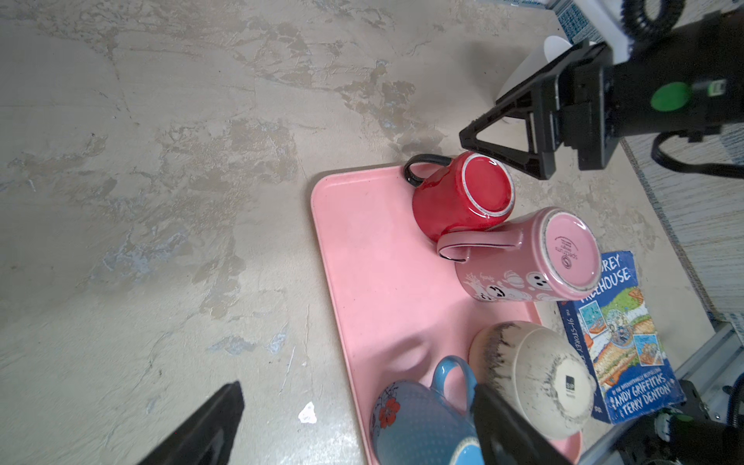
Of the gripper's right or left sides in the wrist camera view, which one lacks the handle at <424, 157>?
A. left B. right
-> A
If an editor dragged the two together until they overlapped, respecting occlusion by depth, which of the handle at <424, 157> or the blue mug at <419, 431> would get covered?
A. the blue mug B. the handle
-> B
